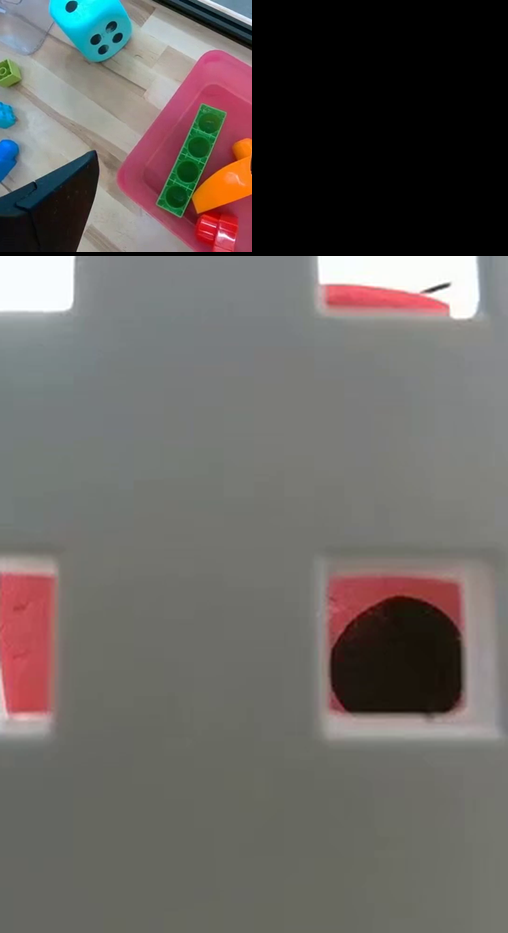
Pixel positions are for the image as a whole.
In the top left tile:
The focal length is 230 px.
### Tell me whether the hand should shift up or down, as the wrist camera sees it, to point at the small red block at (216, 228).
Down.

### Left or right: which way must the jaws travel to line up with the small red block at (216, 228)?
Right.

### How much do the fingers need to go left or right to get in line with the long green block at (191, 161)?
Right by 0.026 m.

